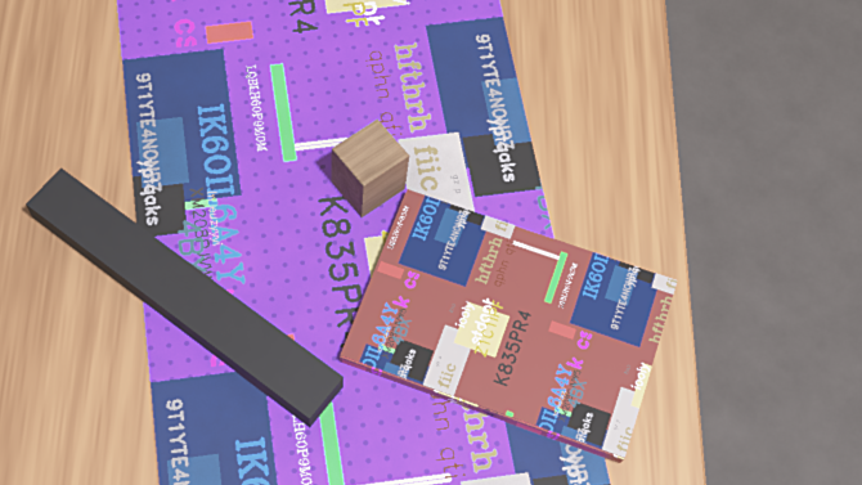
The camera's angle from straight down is 26 degrees.
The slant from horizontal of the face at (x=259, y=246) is 0 degrees.
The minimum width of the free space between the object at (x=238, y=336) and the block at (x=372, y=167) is 102 millimeters.
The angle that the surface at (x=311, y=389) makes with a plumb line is 90 degrees.
